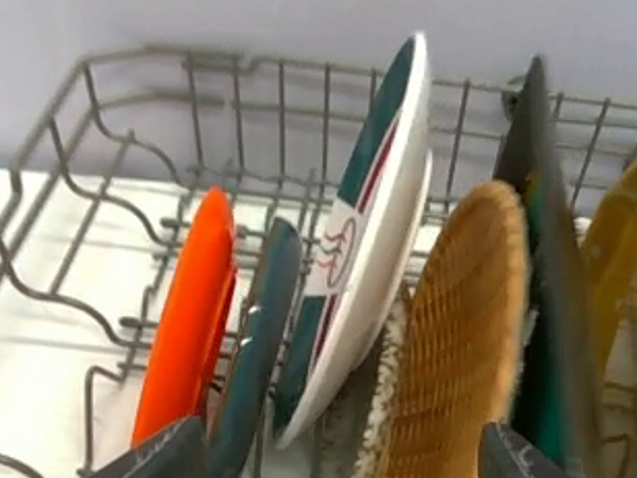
I want to know how far point (379,63) is from the camera. No need to be exact. -> Approximately 53 cm.
How far is point (65,44) beyond point (449,323) as seen from the camera? No need to be exact. -> Approximately 20 cm.
Estimate the camera's range to point (391,371). No need to be exact. -> Approximately 32 cm.
Point (203,234) is it farther from camera than point (156,441)? -> Yep.
Depth of point (67,25) from the viewer? No need to be exact. -> Approximately 53 cm.
I need the actual distance from point (156,441) to point (391,371), not the on-screen one. No need to be exact. -> Approximately 20 cm.
Please compute the straight-line distance between point (67,25) and point (379,63). No need to be exact. -> Approximately 19 cm.
